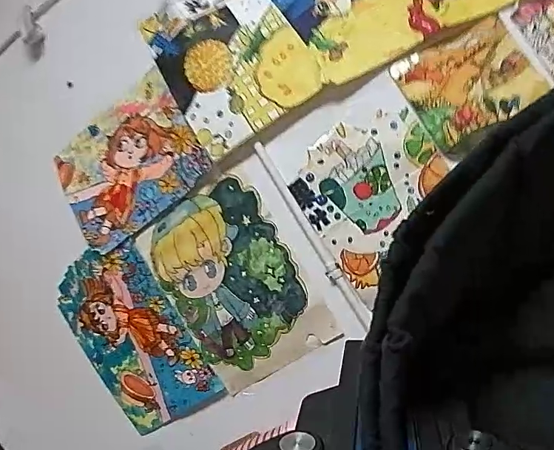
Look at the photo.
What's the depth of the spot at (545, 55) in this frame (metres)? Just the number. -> 0.720
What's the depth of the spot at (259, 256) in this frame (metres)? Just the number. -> 0.818
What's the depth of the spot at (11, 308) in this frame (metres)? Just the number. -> 0.931
